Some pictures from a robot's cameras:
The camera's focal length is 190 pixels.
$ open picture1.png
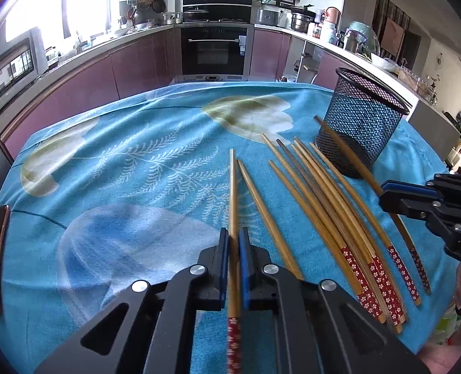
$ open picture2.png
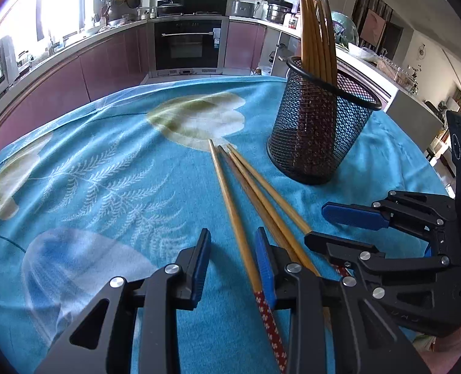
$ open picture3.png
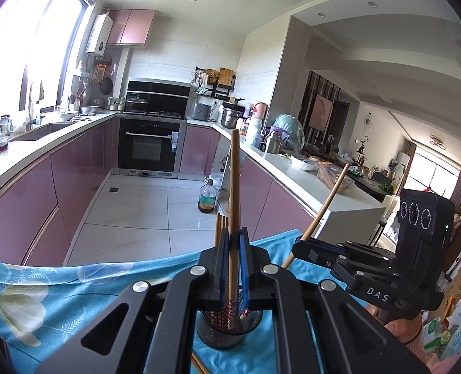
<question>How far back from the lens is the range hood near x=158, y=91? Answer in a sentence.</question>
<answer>The range hood near x=158, y=91 has a depth from the camera of 216.8 cm.</answer>
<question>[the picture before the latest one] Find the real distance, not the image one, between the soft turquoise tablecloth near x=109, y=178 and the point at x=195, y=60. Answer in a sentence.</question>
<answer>Between the soft turquoise tablecloth near x=109, y=178 and the point at x=195, y=60, the distance is 226.2 cm.</answer>
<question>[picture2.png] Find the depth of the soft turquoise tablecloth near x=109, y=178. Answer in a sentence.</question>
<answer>The camera is separated from the soft turquoise tablecloth near x=109, y=178 by 14.4 cm.</answer>
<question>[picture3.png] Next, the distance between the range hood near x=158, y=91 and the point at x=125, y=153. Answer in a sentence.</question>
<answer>Going straight from the range hood near x=158, y=91 to the point at x=125, y=153 covers 94.6 cm.</answer>
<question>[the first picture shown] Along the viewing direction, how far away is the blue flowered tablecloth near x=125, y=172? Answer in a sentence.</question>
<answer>Seen from the camera, the blue flowered tablecloth near x=125, y=172 lies at a depth of 15.9 cm.</answer>
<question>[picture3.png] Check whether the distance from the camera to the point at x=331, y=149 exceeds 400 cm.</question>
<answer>no</answer>
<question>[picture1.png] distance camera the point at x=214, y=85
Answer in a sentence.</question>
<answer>The point at x=214, y=85 sits 26.6 cm from the camera.</answer>
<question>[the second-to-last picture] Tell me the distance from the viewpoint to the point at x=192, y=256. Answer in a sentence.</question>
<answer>The depth of the point at x=192, y=256 is 9.2 cm.</answer>
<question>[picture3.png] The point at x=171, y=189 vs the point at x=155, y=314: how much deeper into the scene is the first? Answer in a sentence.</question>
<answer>The camera's distance to the point at x=171, y=189 is greater than its distance to the point at x=155, y=314 by 206.8 cm.</answer>
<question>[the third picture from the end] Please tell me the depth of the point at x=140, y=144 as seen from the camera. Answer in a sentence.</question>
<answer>The point at x=140, y=144 is at a depth of 18.1 cm.</answer>
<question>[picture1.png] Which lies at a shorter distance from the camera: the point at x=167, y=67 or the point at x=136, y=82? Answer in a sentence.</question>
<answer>Of the point at x=136, y=82 and the point at x=167, y=67, the one nearer the lens is the point at x=136, y=82.</answer>
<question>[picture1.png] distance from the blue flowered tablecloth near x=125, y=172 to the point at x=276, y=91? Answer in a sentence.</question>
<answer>The segment joining the blue flowered tablecloth near x=125, y=172 and the point at x=276, y=91 has a length of 26.2 cm.</answer>
